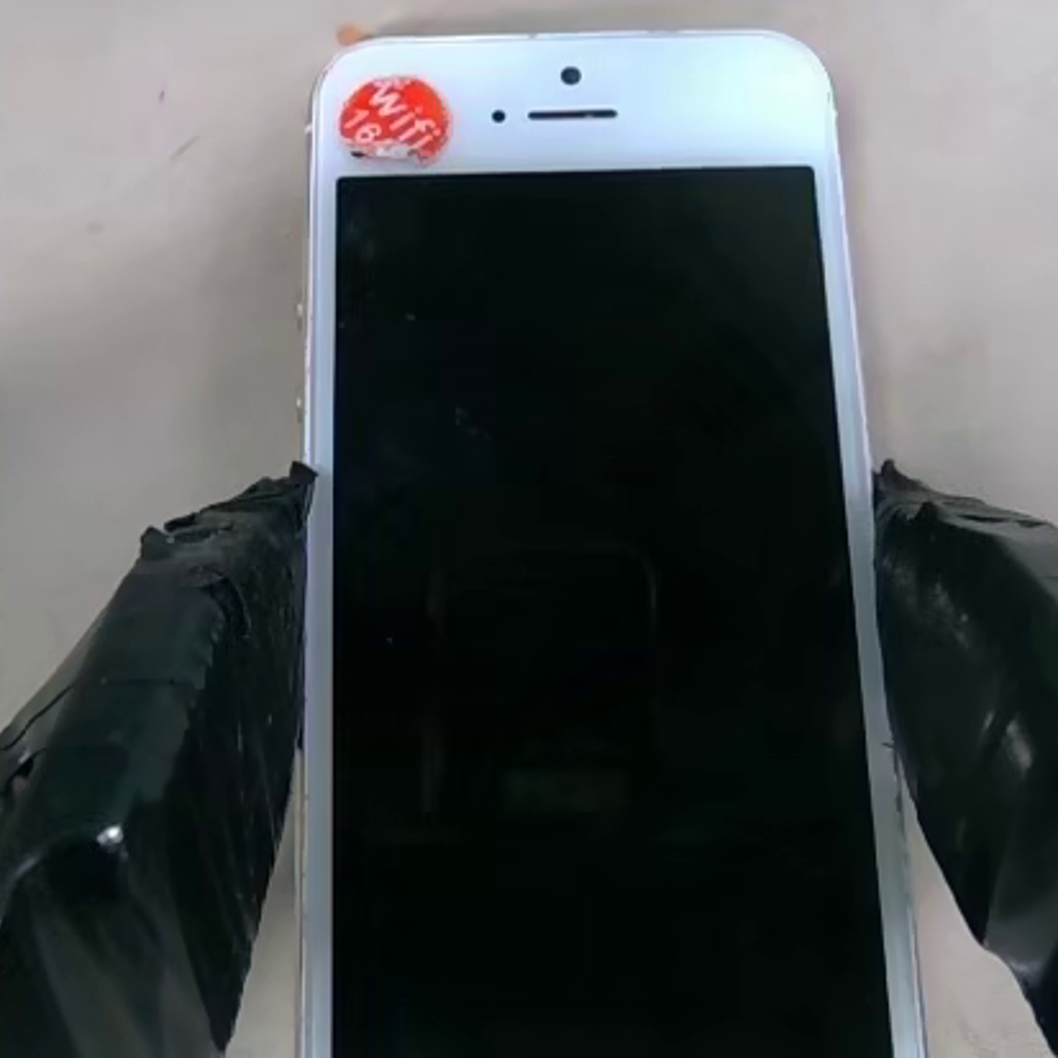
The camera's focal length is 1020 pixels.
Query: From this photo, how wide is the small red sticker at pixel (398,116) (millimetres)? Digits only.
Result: 12
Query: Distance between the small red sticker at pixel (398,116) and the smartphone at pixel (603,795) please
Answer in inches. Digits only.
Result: 2.9
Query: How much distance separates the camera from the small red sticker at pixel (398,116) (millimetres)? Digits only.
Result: 111
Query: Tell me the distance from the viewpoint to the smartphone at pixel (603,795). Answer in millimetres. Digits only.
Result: 93
